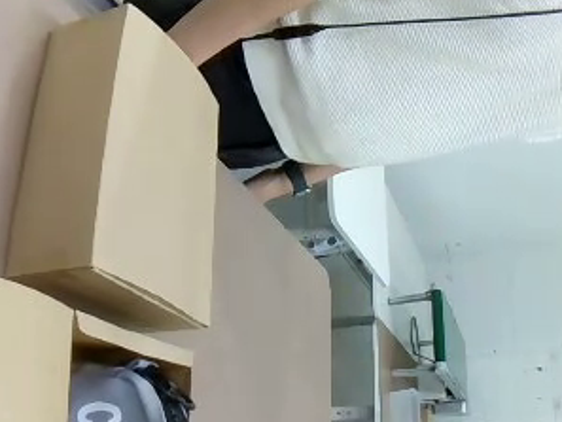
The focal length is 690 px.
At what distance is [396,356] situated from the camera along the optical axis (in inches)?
89.83

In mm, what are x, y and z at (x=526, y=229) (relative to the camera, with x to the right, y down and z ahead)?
(1365, 83, 3654)

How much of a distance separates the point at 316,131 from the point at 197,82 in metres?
0.28

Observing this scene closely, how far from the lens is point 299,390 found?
109.9cm

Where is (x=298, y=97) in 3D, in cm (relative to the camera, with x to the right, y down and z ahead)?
(2.2, -15.0, 89.7)

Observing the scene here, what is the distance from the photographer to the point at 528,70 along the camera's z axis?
82.2 centimetres

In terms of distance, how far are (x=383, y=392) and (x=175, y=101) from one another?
1.64 m

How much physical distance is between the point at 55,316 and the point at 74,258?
0.206ft

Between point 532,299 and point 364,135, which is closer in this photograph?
point 364,135

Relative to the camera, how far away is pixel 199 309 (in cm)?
61.1

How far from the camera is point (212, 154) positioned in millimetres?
688

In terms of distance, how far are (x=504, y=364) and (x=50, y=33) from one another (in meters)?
3.32

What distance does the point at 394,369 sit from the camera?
2222 mm

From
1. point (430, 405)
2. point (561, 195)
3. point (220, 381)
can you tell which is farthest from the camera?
point (561, 195)

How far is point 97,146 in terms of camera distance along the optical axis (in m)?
0.51

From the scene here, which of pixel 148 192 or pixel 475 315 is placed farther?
pixel 475 315

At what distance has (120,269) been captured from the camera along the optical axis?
49.9 centimetres

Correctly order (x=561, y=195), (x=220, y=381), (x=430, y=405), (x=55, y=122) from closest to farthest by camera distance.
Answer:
(x=55, y=122), (x=220, y=381), (x=430, y=405), (x=561, y=195)

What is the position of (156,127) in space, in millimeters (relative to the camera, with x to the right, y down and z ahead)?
(-107, -73, 582)

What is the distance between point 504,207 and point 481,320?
2.073ft

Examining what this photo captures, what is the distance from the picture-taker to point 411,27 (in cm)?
82.3

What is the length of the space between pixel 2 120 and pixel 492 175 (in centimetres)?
307.0

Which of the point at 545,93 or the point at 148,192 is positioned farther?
the point at 545,93
